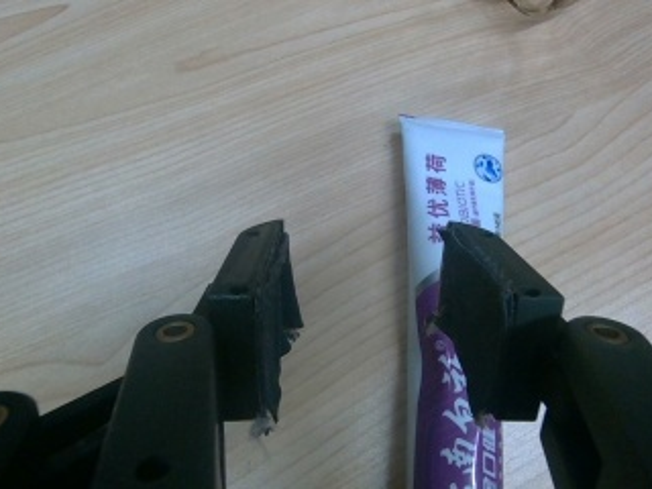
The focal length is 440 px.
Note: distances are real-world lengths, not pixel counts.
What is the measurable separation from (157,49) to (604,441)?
21.4 cm

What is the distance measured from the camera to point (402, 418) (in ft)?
0.53

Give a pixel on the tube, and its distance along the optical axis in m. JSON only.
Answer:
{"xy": [453, 174], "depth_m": 0.173}

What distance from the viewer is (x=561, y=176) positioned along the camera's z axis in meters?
0.19

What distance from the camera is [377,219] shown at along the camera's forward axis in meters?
0.18

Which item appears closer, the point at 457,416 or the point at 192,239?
the point at 457,416

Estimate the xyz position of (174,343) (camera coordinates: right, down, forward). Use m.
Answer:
(-0.024, 0.015, 0.069)

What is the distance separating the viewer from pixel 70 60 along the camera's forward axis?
19.7 cm

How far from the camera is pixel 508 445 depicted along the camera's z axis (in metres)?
0.16

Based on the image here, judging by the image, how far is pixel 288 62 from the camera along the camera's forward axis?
20.0 cm

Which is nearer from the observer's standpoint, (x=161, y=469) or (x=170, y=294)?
(x=161, y=469)

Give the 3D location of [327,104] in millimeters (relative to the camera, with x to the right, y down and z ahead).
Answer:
(0, -61, 195)

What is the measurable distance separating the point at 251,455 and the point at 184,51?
17.2cm

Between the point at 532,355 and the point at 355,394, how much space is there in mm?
100

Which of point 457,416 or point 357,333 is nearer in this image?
point 457,416

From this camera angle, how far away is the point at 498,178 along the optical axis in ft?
0.58

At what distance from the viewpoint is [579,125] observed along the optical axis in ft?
0.64

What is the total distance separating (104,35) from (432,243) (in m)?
0.17
